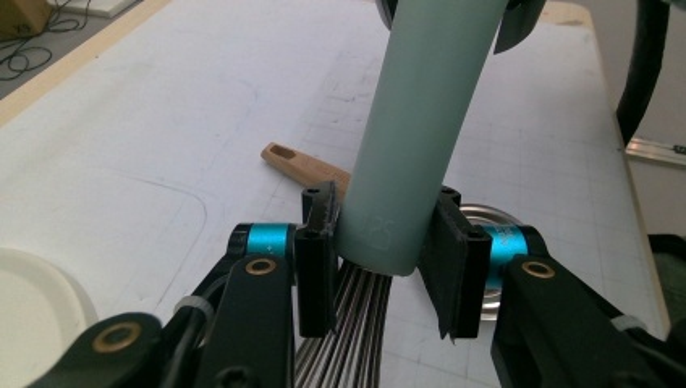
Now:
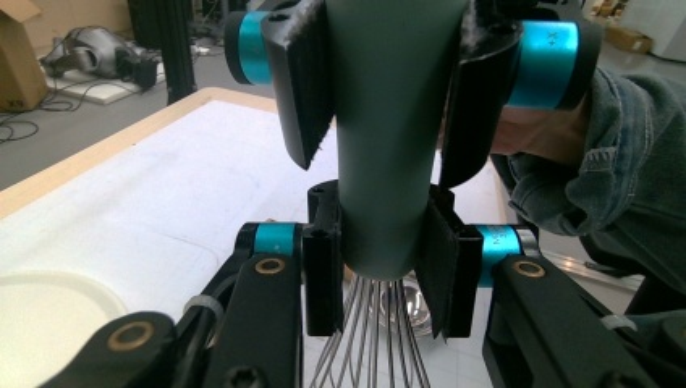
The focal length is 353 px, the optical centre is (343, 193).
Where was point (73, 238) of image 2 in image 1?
[20, 194]
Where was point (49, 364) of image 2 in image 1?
out of view
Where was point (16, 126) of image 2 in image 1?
[30, 54]
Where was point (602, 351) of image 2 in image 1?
on the gripper
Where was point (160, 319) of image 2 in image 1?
on the gripper
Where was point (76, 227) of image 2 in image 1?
[24, 178]
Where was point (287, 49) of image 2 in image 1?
moved
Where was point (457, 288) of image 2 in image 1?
on the gripper
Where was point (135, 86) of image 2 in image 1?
out of view
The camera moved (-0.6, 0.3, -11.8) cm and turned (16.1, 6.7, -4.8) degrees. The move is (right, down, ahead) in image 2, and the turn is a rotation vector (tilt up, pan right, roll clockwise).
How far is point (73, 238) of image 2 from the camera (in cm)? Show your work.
Match in image 1: (20, 194)
Lens distortion: small
With the camera's turn undone = (20, 194) rotated by (-16.1, -6.7, 4.8) degrees = (-81, 269)
Parallax in x = -81 - 73 = -154 px
Pixels from centre = -81 - 343 = -424 px
Depth = (focal length · move right - pixels from centre · move ahead) / parallax = (353 · (-0.6) - (-424) · (-11.8)) / (-154) = (-211.8 - 5003.2) / (-154) = -5215 / (-154) = 33.9 cm
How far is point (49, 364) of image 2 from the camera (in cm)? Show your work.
Match in image 1: out of view, so can't triangulate
Estimated depth ≈ 23.4 cm
